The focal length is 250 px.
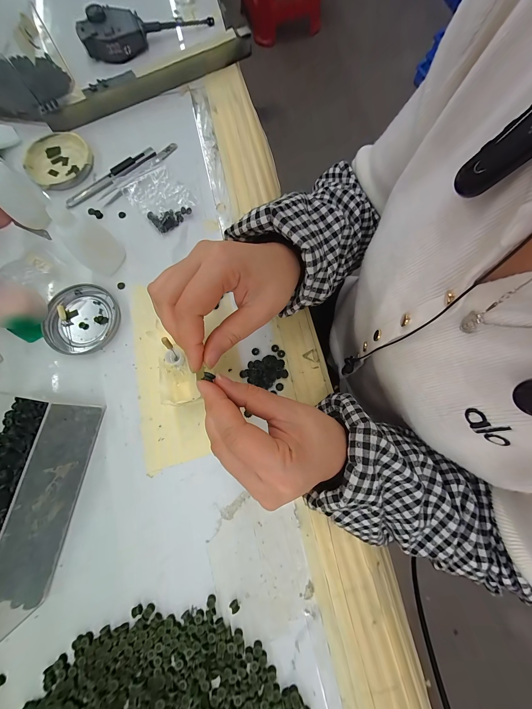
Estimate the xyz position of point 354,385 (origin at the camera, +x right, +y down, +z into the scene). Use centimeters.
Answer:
(12.5, 4.4, 35.4)

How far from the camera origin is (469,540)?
8.28 inches

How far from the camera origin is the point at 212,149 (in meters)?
0.333

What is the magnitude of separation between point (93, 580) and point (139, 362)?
20.2 cm

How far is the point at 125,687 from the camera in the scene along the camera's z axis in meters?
0.205

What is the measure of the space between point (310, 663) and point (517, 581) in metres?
0.185

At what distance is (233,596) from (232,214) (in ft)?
1.319

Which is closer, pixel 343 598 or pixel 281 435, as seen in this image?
pixel 281 435

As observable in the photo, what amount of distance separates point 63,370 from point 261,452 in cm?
24.8

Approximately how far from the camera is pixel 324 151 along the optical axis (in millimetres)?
1582

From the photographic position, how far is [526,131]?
0.405ft

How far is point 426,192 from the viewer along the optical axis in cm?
18.7

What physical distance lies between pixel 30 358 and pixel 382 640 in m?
0.430

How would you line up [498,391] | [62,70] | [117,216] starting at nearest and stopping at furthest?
[498,391], [117,216], [62,70]

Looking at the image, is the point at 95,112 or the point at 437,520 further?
the point at 95,112

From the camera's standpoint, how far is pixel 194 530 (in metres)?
0.238

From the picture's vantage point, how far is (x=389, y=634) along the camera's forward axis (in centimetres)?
21.5

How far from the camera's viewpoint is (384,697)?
0.206 metres

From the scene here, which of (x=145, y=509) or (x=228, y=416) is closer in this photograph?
(x=228, y=416)

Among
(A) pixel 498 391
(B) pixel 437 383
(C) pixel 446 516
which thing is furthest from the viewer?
(C) pixel 446 516

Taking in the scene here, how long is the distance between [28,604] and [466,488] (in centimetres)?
38.6

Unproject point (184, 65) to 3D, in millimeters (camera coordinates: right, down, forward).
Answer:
(-110, -391, 341)

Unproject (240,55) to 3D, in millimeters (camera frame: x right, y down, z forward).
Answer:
(-37, -427, 360)
